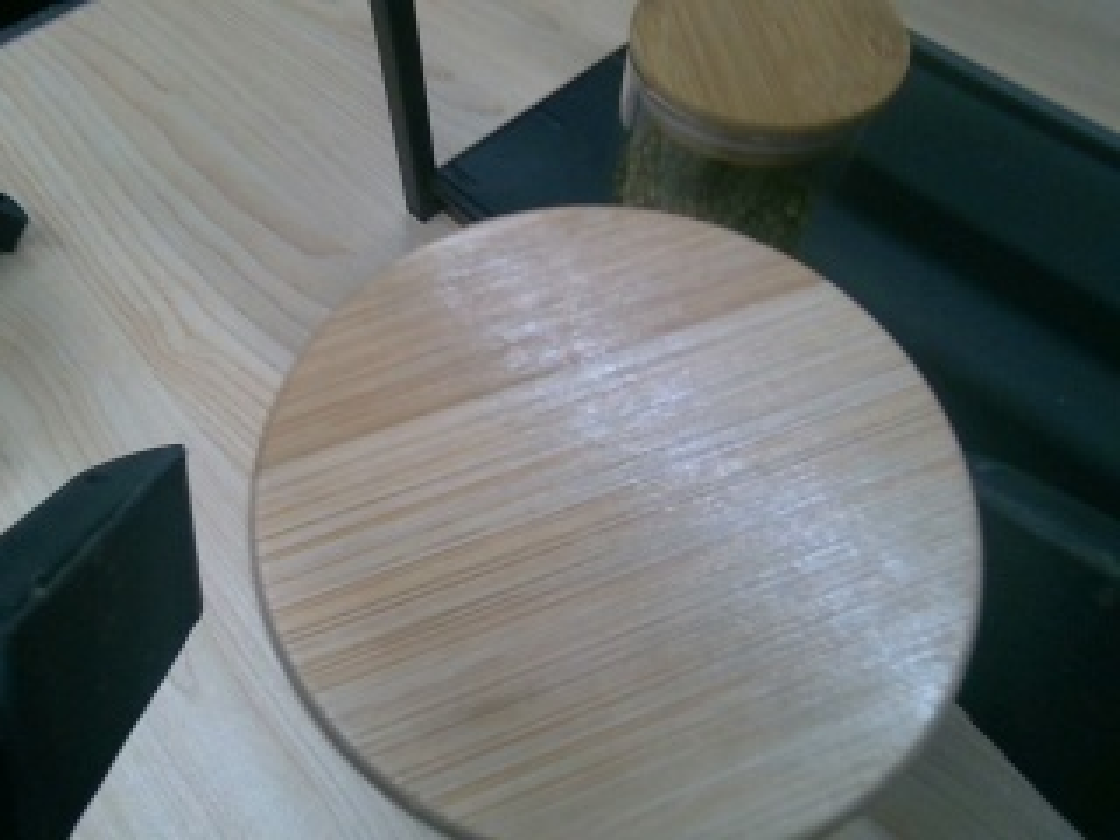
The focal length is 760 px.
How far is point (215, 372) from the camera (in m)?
0.300
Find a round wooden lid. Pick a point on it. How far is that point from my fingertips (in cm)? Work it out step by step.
Where the fingertips would meet: pixel (521, 464), depth ≈ 11.2 cm
Round wooden lid: pixel (764, 64), depth ≈ 18.6 cm
Forward = object depth - fingertip depth = 18.6 - 11.2 = 7.4 cm
Right of the fingertips ≈ 6.6 cm
Down from the fingertips ≈ -9.4 cm
Total distance = sqrt(forward^2 + right^2 + down^2) = sqrt(7.4^2 + 6.6^2 + (-9.4)^2) = 13.7 cm
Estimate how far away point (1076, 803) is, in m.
0.069
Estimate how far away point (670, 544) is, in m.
0.085
